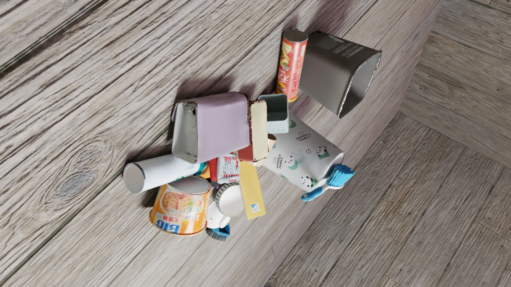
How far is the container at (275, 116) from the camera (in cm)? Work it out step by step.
Opposite edges: (274, 93), (274, 134)
Real size ≈ 12.3 cm
Size in the image = 134 - 93 = 41 px
Focal length ≈ 370 px
Depth = focal length · real size / size in the image = 370 · 12.3 / 41 = 111.0 cm
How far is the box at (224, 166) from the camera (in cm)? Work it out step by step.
Opposite edges: (226, 153), (226, 183)
Real size ≈ 8.0 cm
Size in the image = 183 - 153 = 30 px
Depth = focal length · real size / size in the image = 370 · 8.0 / 30 = 98.7 cm
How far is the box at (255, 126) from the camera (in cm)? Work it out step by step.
Opposite edges: (265, 101), (248, 162)
Real size ≈ 17.6 cm
Size in the image = √((265 - 248)² + (162 - 101)²) = 63 px
Depth = focal length · real size / size in the image = 370 · 17.6 / 63 = 103.4 cm
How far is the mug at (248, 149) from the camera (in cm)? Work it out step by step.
Opposite edges: (237, 160), (276, 139)
Real size ≈ 14.4 cm
Size in the image = √((276 - 237)² + (160 - 139)²) = 44 px
Depth = focal length · real size / size in the image = 370 · 14.4 / 44 = 121.1 cm
